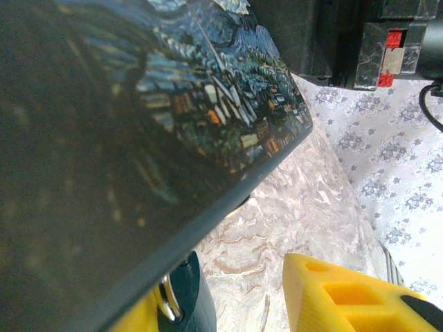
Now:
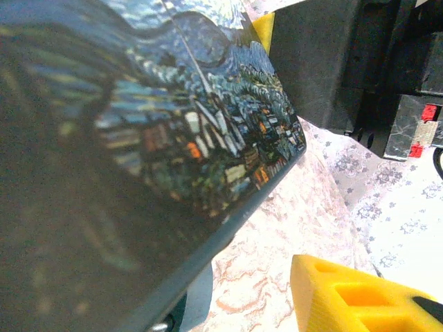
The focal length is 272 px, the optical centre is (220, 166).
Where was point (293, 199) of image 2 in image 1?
[294, 172]
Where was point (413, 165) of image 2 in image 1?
[417, 139]
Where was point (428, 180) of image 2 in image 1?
[433, 154]
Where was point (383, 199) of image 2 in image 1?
[388, 175]
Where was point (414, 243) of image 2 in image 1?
[420, 218]
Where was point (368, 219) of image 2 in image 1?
[373, 196]
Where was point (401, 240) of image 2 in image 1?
[406, 215]
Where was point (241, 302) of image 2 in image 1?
[240, 264]
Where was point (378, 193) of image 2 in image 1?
[382, 169]
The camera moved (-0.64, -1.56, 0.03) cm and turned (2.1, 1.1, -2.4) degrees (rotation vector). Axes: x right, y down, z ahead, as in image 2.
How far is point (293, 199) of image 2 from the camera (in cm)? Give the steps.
Same point in image 1: (294, 172)
Lens distortion: small
Corrected for the turn = (294, 172) rotated by (-2.1, -1.1, 2.4) degrees = (288, 185)
Parallax in y = 185 - 199 = -14 px
Pixels from centre = 185 - 166 = 19 px
Depth = (focal length * move down - pixels from centre * move ahead) / parallax = (272 * (-1.56) - 19 * 0.03) / (-14) = (-424.32 - 0.57) / (-14) = -424.89 / (-14) = 30.3 cm
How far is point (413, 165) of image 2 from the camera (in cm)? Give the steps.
Same point in image 1: (417, 139)
Lens distortion: small
Corrected for the turn = (417, 139) rotated by (-2.1, -1.1, 2.4) degrees = (409, 157)
Parallax in y = 157 - 165 = -8 px, too small to triangulate
Depth ~ 53.3 cm
